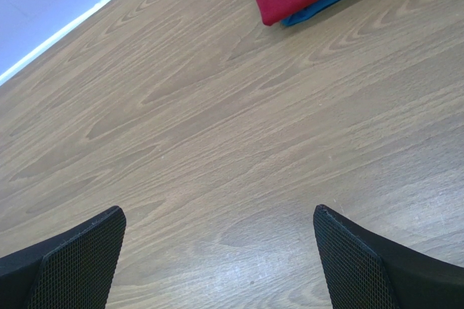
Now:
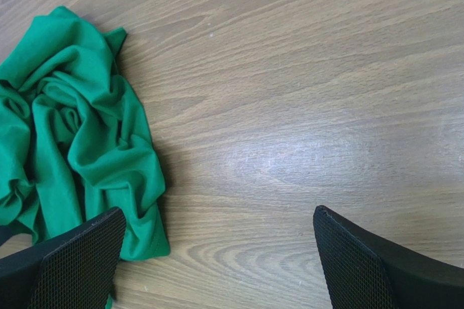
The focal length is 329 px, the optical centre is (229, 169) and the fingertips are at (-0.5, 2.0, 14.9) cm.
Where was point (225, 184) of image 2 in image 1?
[188, 262]
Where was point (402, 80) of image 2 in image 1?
[290, 161]
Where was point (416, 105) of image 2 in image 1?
[302, 174]
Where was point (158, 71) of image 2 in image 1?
[123, 189]
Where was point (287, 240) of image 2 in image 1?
[243, 292]
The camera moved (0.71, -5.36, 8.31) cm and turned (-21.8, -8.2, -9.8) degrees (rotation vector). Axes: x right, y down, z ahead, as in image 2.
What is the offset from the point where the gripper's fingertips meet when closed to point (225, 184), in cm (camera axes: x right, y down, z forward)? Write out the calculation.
Match in image 1: (188, 262)
Lens distortion: small
Corrected for the turn = (188, 262) rotated by (21.8, 8.2, 9.8) degrees = (232, 130)
Parallax in y = 130 - 184 = -54 px
Pixels from centre = 130 - 169 = -39 px
Depth = (focal length · move down - pixels from centre · move ahead) / parallax = (329 · (-5.36) - (-39) · 8.31) / (-54) = (-1763.44 - (-324.09)) / (-54) = -1439.35 / (-54) = 26.7 cm
Right of the camera = (x - centre x) · depth / focal length = (225 - 229) · 26.7 / 329 = -0.3 cm
Down from the camera = (y - centre y) · depth / focal length = (184 - 169) · 26.7 / 329 = 1.2 cm
Offset = (right, down, depth) - fingertips = (-0.3, 1.2, 26.7) - (-0.5, 2.0, 14.9) = (0.2, -0.8, 11.8) cm
Between the fingers? no
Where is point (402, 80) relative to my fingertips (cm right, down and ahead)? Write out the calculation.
Match in image 1: (290, 161)
Lens distortion: small
Corrected for the turn = (290, 161) rotated by (21.8, 8.2, 9.8) degrees = (360, 42)
Parallax in x = 360 - 402 = -42 px
Pixels from centre = 360 - 229 = 131 px
Depth = (focal length · move right - pixels from centre · move ahead) / parallax = (329 · 0.71 - 131 · 8.31) / (-42) = (233.59 - 1088.61) / (-42) = -855.02 / (-42) = 20.4 cm
Right of the camera = (x - centre x) · depth / focal length = (402 - 229) · 20.4 / 329 = 10.7 cm
Down from the camera = (y - centre y) · depth / focal length = (80 - 169) · 20.4 / 329 = -5.5 cm
Offset = (right, down, depth) - fingertips = (10.7, -5.5, 20.4) - (-0.5, 2.0, 14.9) = (11.2, -7.5, 5.5) cm
Between the fingers? no
